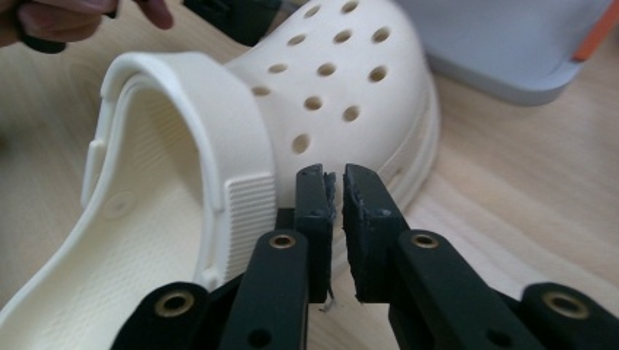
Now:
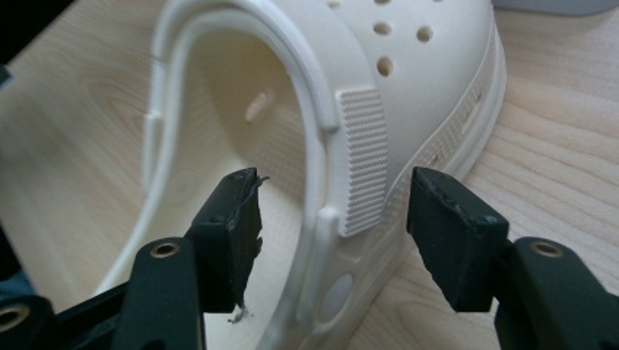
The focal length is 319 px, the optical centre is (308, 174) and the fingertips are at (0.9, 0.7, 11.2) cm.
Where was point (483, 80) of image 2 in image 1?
[404, 159]
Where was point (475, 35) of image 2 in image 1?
[399, 119]
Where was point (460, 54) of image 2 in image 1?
[382, 135]
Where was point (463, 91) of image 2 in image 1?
[376, 169]
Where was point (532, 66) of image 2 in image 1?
[465, 142]
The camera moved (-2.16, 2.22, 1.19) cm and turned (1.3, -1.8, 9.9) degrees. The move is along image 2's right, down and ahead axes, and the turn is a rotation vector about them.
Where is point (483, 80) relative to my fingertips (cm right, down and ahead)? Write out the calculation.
Same point in image 1: (404, 159)
Lens distortion: small
Corrected for the turn = (404, 159) rotated by (-1.3, 1.8, -9.9) degrees = (411, 149)
Shift in x = 411 - 483 = -72 px
Pixels from centre = 411 - 308 = 103 px
Depth = (focal length * move right - pixels from centre * move ahead) / shift = (319 * (-2.16) - 103 * 1.19) / (-72) = (-689.04 - 122.57) / (-72) = -811.61 / (-72) = 11.3 cm
Right of the camera = (x - centre x) * depth / focal length = (483 - 308) * 11.3 / 319 = 6.2 cm
Down from the camera = (y - centre y) * depth / focal length = (80 - 174) * 11.3 / 319 = -3.3 cm
Offset = (right, down, depth) - fingertips = (6.2, -3.3, 11.3) - (0.9, 0.7, 11.2) = (5.3, -4.0, 0.1) cm
Between the fingers? no
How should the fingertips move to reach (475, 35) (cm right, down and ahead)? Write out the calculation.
Same point in image 1: (399, 119)
Lens distortion: small
Corrected for the turn = (399, 119) rotated by (-1.3, 1.8, -9.9) degrees = (399, 110)
Shift in x = 399 - 475 = -76 px
Pixels from centre = 399 - 308 = 91 px
Depth = (focal length * move right - pixels from centre * move ahead) / shift = (319 * (-2.16) - 91 * 1.19) / (-76) = (-689.04 - 108.29) / (-76) = -797.33 / (-76) = 10.5 cm
Right of the camera = (x - centre x) * depth / focal length = (475 - 308) * 10.5 / 319 = 5.5 cm
Down from the camera = (y - centre y) * depth / focal length = (35 - 174) * 10.5 / 319 = -4.6 cm
Offset = (right, down, depth) - fingertips = (5.5, -4.6, 10.5) - (0.9, 0.7, 11.2) = (4.6, -5.3, -0.7) cm
Between the fingers? no
